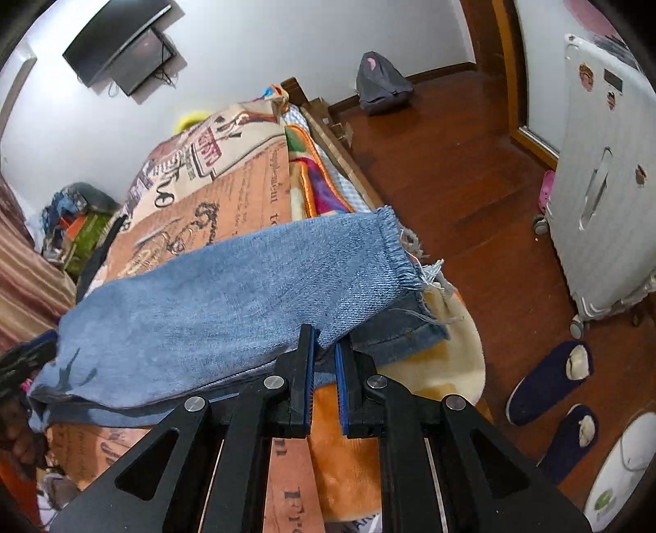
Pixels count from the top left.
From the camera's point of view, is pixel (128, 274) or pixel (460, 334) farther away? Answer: pixel (128, 274)
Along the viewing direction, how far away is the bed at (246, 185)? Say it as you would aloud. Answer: three hundred thirty-six millimetres
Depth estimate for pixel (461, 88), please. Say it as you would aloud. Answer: one thousand one hundred fifty-seven millimetres
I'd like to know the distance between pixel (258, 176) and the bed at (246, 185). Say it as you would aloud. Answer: twenty-one millimetres
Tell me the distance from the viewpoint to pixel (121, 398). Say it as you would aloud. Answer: one hundred forty-six millimetres
